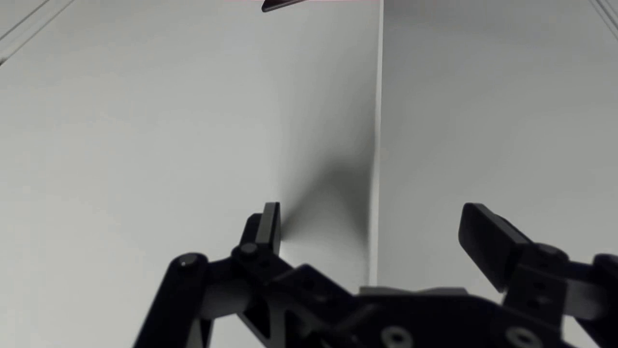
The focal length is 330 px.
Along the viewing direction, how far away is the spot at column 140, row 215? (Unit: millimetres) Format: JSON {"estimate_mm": 418}
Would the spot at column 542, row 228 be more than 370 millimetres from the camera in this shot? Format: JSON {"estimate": true}
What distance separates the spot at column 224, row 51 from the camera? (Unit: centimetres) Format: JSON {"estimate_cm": 61.9}
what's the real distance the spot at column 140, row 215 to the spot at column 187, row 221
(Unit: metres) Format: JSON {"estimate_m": 0.060}
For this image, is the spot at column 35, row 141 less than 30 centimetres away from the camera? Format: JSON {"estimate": false}
